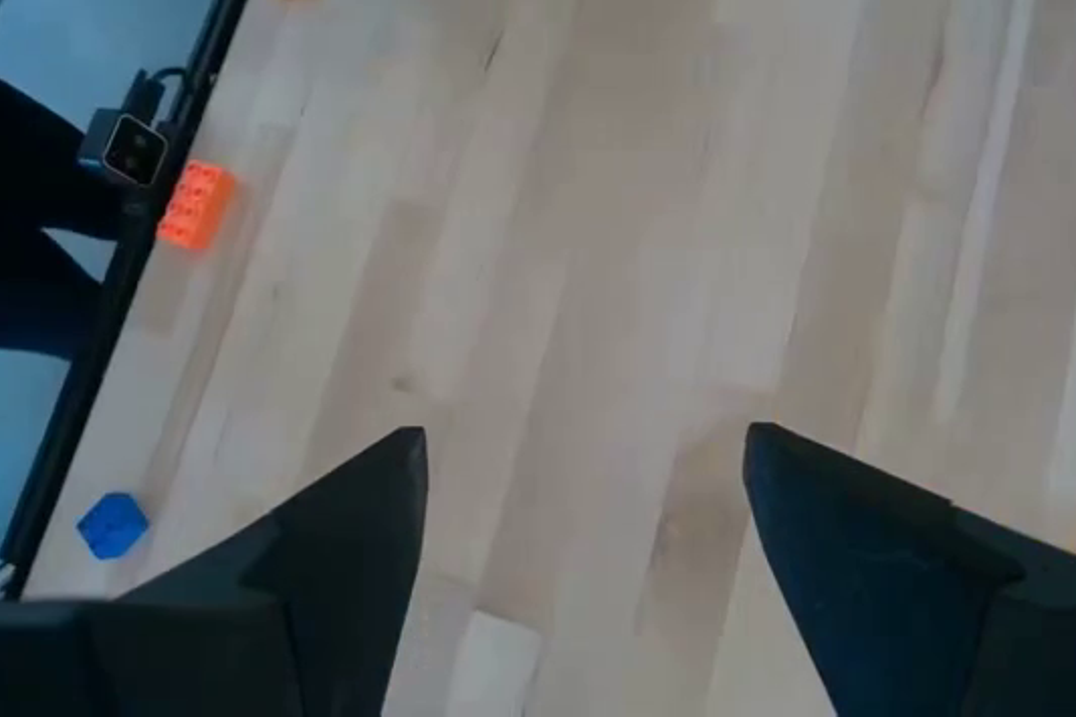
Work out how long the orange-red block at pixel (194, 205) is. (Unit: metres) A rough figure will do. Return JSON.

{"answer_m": 0.06}

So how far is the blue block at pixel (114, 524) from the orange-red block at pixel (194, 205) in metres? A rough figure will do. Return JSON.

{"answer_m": 0.23}

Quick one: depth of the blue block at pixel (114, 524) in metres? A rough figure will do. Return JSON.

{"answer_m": 0.44}

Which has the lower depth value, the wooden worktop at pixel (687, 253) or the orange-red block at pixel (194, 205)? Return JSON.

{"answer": "wooden worktop"}

